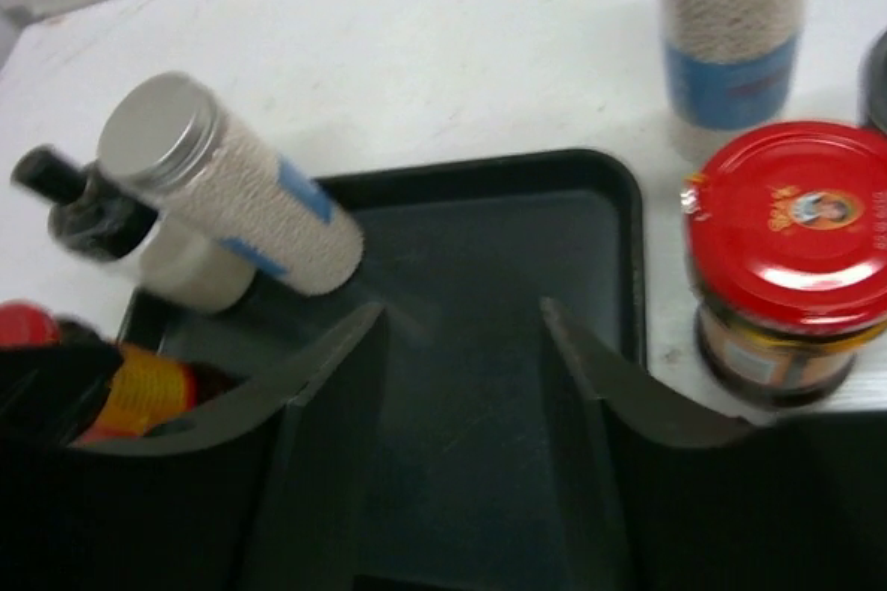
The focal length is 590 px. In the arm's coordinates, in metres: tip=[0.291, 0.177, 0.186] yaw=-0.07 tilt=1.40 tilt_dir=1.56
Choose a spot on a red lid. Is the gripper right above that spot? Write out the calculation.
Red lid: at (814, 221)
Where the gripper would land: (595, 435)
Gap right in the picture ≈ 0.091 m
Gap up in the picture ≈ 0.026 m
Picture right, in the arm's axes = (cos(yaw), sin(yaw)) = (cos(-0.07), sin(-0.07)) = (0.998, -0.070)
Picture up, in the arm's axes = (-sin(yaw), cos(yaw)) = (0.070, 0.998)
Move = gap right × picture right + gap up × picture up = 0.091 × (0.998, -0.070) + 0.026 × (0.070, 0.998) = (0.093, 0.020) m
Target = tip + move = (0.291, 0.177) + (0.093, 0.020) = (0.384, 0.197) m
Length of the move = √(0.093² + 0.020²) = 0.095 m
Lined up (within 0.02 m)? 0.095 ≥ 0.02, so no
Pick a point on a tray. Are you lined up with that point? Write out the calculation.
Tray: at (480, 239)
Where the gripper would land: (595, 435)
Gap right in the picture ≈ -0.055 m
Gap up in the picture ≈ 0.118 m
Picture right, in the arm's axes = (cos(yaw), sin(yaw)) = (cos(-0.07), sin(-0.07)) = (0.998, -0.070)
Picture up, in the arm's axes = (-sin(yaw), cos(yaw)) = (0.070, 0.998)
Move = gap right × picture right + gap up × picture up = -0.055 × (0.998, -0.070) + 0.118 × (0.070, 0.998) = (-0.047, 0.122) m
Target = tip + move = (0.291, 0.177) + (-0.047, 0.122) = (0.244, 0.299) m
Length of the move = √((-0.047)² + 0.122²) = 0.131 m
Lined up (within 0.02 m)? 0.131 ≥ 0.02, so no
